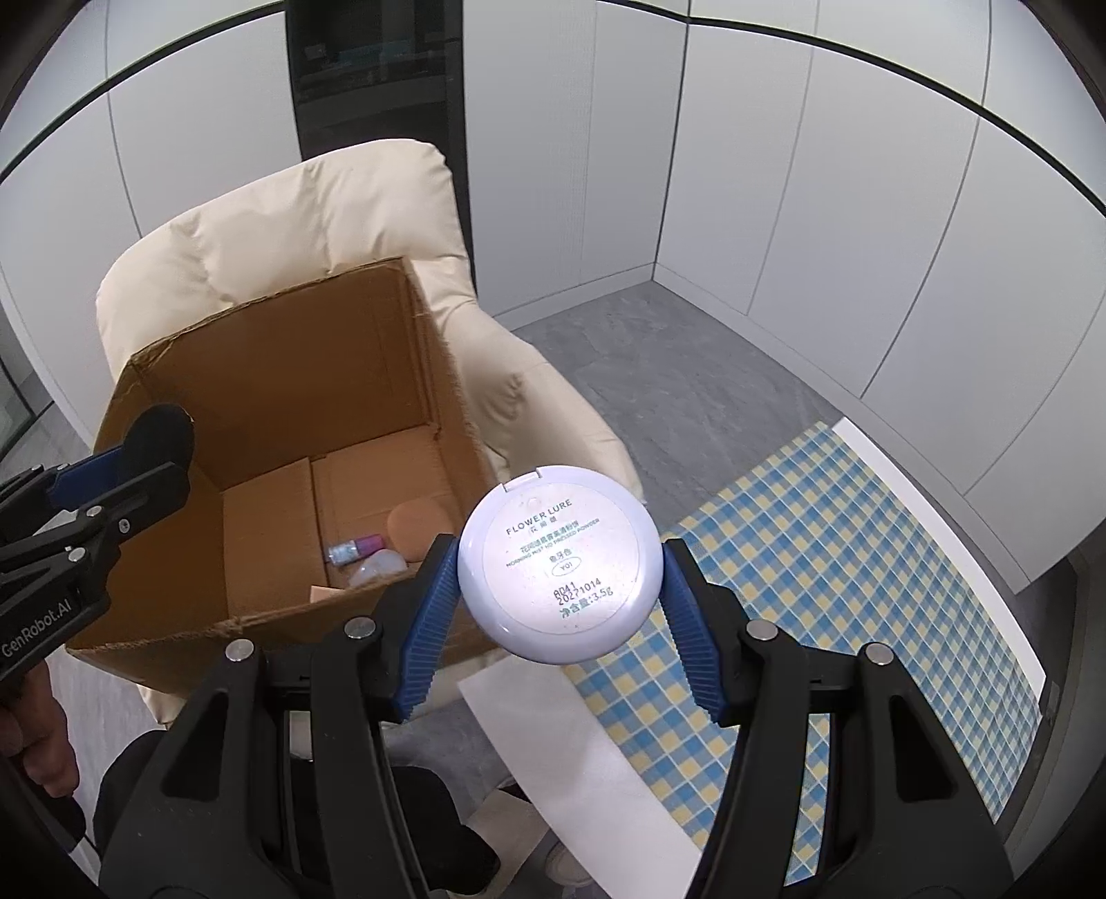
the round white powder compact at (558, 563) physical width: 5.5 centimeters
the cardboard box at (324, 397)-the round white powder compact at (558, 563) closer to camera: the round white powder compact
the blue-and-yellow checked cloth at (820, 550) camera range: 34.8 centimeters
